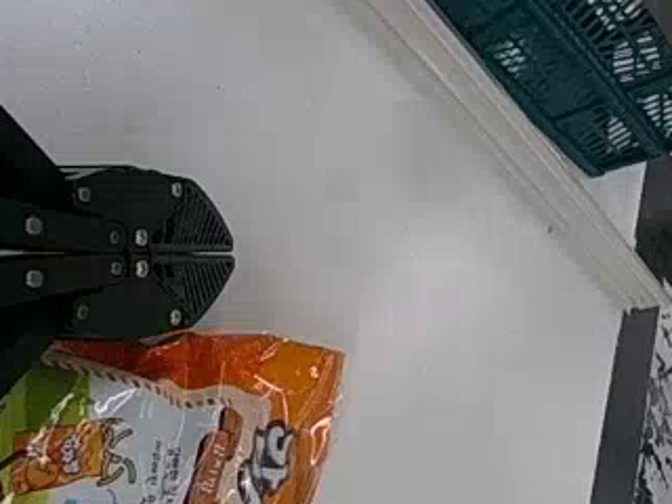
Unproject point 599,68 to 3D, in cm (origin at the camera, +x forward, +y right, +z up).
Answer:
(32.8, 20.0, 14.0)

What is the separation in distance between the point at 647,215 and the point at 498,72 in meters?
2.398

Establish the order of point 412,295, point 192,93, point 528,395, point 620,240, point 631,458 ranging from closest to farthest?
point 192,93 < point 412,295 < point 528,395 < point 620,240 < point 631,458

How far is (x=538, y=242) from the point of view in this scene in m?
0.376

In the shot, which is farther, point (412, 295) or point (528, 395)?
point (528, 395)

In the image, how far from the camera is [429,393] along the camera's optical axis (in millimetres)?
287

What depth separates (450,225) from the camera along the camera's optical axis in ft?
1.048

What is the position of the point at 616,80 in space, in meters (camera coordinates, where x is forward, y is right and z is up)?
(0.335, 0.218, 0.134)

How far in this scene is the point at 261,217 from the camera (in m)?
0.243

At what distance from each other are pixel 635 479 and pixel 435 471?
208.6 cm

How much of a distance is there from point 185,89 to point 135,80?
0.074 feet

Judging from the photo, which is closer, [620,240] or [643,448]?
[620,240]

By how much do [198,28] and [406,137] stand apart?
14.2cm

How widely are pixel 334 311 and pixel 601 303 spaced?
11.90 inches

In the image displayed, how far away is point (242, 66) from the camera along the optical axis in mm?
250

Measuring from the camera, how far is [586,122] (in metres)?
0.389

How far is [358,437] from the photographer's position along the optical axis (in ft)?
0.834

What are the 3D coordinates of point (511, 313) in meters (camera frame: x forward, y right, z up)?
(0.343, 0.136, -0.048)

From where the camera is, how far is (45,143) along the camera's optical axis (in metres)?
0.196

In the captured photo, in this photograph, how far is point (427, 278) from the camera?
30.1 cm

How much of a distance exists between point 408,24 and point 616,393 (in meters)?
2.029

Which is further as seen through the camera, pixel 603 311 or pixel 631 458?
pixel 631 458

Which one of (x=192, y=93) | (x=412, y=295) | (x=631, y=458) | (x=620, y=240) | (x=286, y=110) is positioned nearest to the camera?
(x=192, y=93)
